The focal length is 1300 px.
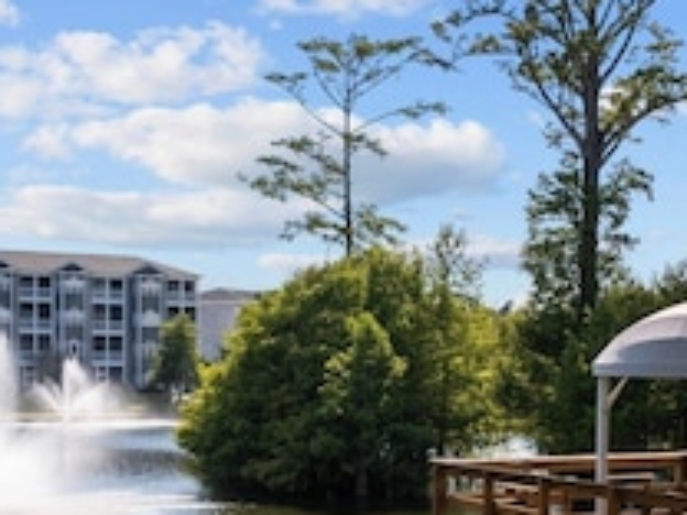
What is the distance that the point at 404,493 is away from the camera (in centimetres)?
4130

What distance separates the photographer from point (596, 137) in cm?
3514

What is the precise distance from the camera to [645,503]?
13.1 meters

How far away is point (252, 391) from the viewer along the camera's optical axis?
43557 mm

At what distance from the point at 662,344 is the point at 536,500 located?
275 cm

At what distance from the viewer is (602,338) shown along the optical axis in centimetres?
3249

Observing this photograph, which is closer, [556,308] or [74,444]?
[556,308]

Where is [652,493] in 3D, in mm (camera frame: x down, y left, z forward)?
(2426, -3178, 12981)

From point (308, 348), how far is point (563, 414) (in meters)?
12.2

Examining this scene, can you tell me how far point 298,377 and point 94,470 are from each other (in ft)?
30.3

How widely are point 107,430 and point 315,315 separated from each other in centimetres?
3181

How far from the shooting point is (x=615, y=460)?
16.5m

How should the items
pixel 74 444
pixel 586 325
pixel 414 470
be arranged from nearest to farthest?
pixel 586 325, pixel 414 470, pixel 74 444

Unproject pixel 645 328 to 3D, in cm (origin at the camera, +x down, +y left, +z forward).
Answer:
(72, -307, 1295)

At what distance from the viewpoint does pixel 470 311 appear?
4564 centimetres

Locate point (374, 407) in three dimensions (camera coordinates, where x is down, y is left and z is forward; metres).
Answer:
(4.71, -1.01, 40.28)

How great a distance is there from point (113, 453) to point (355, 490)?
16.9 meters

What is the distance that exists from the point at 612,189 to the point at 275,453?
45.0 ft

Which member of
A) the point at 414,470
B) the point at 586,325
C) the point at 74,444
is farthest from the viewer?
the point at 74,444

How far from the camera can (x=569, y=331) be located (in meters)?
34.8

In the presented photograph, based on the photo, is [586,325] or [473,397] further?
[473,397]

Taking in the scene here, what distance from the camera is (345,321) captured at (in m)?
42.6
